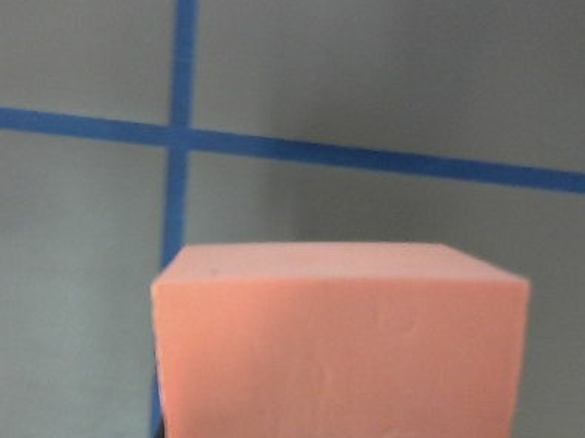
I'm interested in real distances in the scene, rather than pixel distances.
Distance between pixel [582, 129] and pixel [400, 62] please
0.089 m
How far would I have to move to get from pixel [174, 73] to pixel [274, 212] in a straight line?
0.077 m
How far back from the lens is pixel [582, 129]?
0.323 m
